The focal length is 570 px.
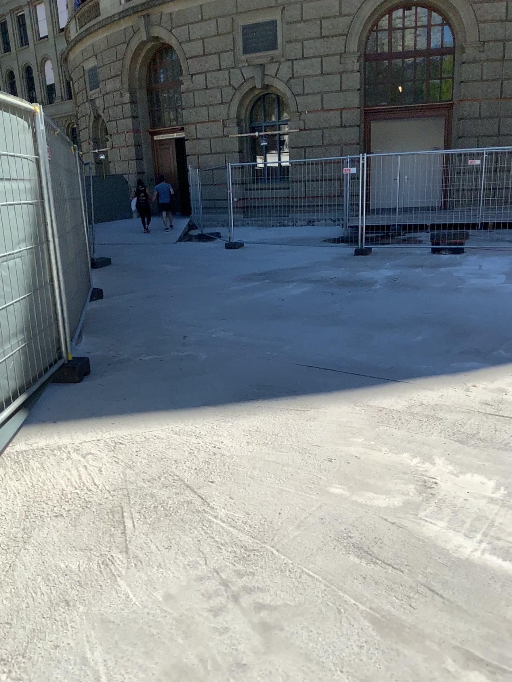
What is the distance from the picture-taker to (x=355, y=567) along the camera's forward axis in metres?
2.16

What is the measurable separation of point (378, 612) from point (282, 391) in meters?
2.14

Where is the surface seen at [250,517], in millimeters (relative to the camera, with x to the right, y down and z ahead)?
(-28, 789, 2510)

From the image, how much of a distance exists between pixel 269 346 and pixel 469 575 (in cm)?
305

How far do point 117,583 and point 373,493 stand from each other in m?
1.22

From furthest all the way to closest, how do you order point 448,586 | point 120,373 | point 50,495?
point 120,373
point 50,495
point 448,586

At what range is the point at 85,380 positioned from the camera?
4301 mm

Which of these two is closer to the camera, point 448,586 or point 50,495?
point 448,586

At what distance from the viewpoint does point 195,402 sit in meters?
3.83

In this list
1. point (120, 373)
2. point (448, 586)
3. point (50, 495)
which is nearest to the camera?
point (448, 586)

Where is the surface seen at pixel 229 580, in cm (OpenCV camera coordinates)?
(-10, 90, 211)

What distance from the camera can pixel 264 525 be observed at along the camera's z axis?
2.45m

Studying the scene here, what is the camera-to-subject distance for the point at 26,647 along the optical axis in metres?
1.82

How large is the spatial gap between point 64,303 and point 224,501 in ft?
8.36

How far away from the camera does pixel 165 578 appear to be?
2.13 metres

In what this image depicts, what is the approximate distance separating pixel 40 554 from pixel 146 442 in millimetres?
1033

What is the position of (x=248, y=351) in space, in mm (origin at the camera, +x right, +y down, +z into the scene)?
(-78, 109, 4848)

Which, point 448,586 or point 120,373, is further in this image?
point 120,373

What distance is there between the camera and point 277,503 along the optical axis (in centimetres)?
261

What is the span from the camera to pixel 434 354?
4.60m

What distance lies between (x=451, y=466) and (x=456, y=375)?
143 cm

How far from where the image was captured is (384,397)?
12.6 ft
